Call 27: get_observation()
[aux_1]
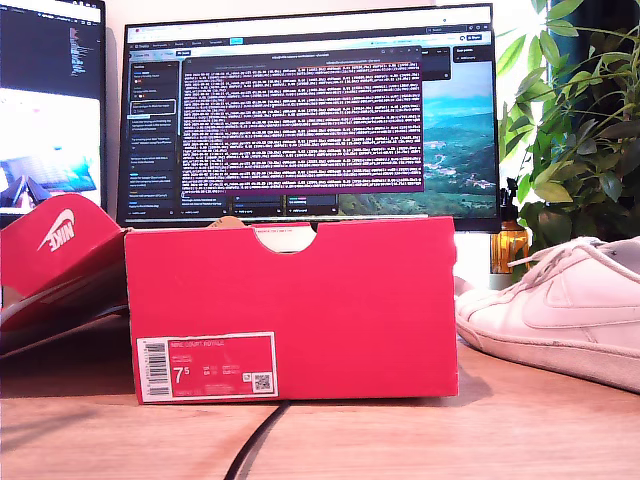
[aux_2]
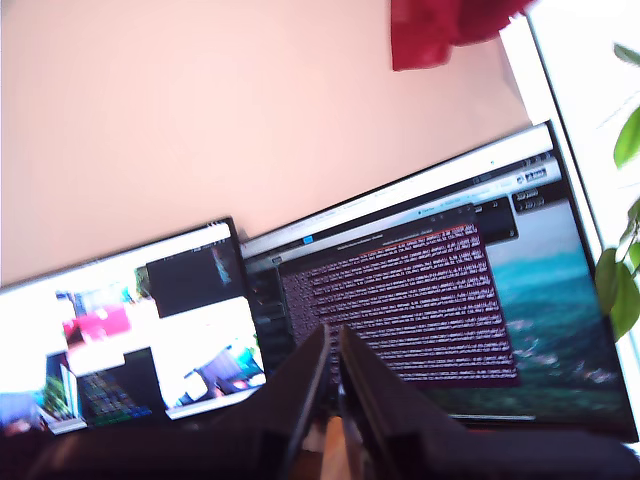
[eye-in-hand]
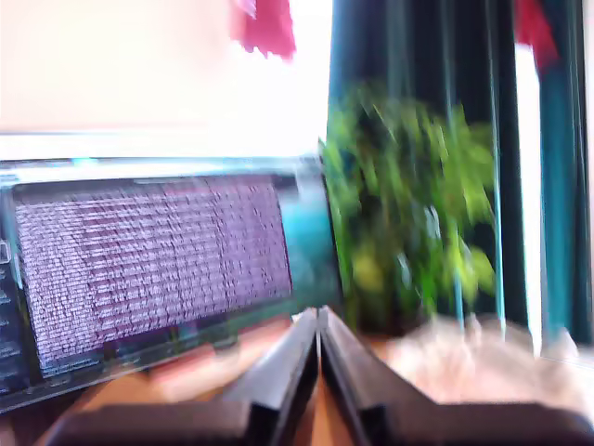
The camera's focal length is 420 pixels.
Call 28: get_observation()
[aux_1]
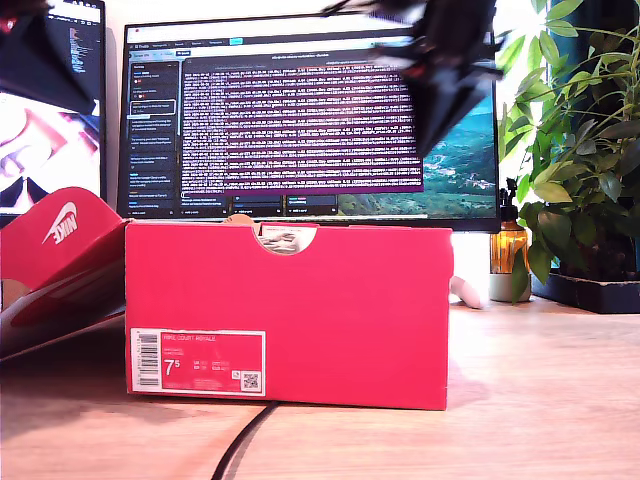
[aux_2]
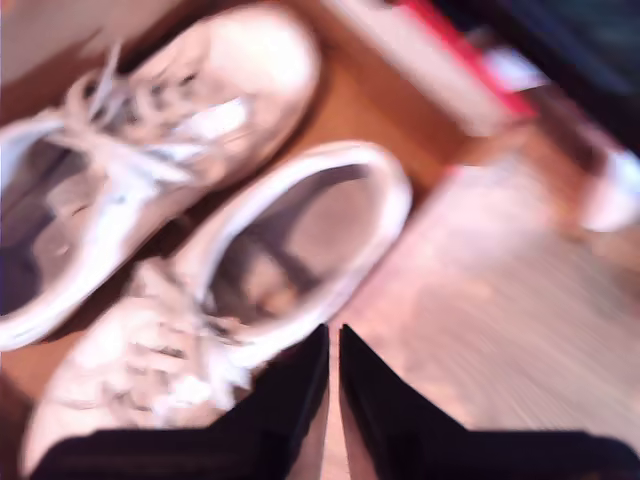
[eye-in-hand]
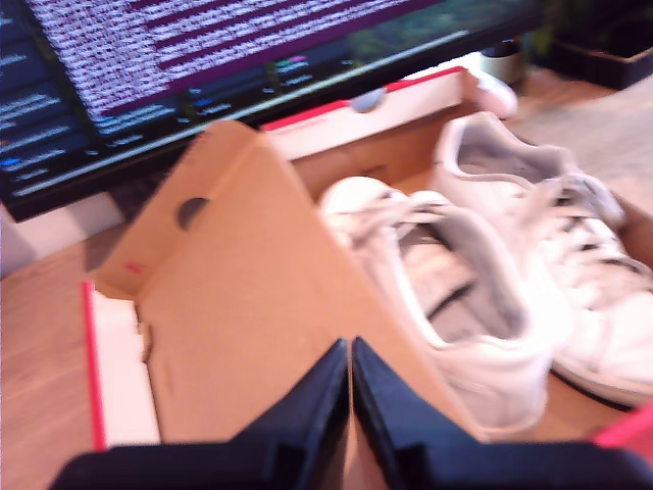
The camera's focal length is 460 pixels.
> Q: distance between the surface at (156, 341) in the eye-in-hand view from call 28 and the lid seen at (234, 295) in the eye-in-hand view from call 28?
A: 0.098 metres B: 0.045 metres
A
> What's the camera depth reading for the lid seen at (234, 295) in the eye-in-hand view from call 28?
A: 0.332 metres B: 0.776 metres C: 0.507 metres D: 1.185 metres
A
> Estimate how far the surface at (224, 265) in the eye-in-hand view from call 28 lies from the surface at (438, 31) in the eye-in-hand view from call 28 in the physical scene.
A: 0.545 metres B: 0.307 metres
B
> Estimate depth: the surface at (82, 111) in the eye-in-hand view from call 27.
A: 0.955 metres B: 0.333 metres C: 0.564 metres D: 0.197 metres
C
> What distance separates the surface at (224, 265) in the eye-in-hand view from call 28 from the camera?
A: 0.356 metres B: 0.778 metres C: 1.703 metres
A
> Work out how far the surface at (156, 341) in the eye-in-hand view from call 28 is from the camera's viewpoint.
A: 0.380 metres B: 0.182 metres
A
